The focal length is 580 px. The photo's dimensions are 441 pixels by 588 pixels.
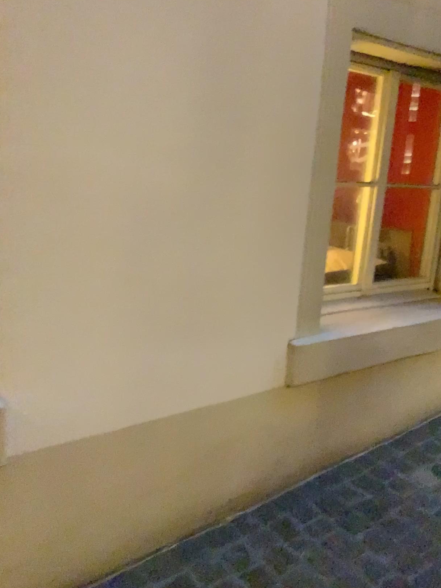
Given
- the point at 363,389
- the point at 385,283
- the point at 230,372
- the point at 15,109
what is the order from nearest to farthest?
the point at 15,109 → the point at 230,372 → the point at 363,389 → the point at 385,283

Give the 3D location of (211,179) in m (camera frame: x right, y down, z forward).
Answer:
(-0.03, -0.33, 1.67)

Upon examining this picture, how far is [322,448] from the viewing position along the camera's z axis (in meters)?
2.24

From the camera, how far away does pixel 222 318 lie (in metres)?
1.80

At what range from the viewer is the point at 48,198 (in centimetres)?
138

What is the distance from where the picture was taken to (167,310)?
1.67 m

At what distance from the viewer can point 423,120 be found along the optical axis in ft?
9.48

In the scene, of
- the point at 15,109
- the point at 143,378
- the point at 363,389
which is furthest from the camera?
the point at 363,389

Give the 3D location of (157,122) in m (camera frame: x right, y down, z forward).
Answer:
(-0.17, -0.45, 1.51)

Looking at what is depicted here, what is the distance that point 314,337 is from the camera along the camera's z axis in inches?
82.5

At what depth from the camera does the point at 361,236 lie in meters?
2.51

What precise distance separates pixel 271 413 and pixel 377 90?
1.37 m

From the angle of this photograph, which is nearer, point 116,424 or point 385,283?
point 116,424

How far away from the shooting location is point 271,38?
169 cm

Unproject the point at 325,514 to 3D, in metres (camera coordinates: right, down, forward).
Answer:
(0.36, 0.76, 2.01)

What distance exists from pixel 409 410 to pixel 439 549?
2.51ft

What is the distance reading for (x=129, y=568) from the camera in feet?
5.75

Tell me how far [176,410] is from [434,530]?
958mm

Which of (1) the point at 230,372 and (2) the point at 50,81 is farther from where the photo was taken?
(1) the point at 230,372

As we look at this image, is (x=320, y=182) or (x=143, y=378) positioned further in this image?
(x=320, y=182)

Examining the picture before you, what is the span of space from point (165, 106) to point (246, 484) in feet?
4.20

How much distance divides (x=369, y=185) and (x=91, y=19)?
4.92 feet

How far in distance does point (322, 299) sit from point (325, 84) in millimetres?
866
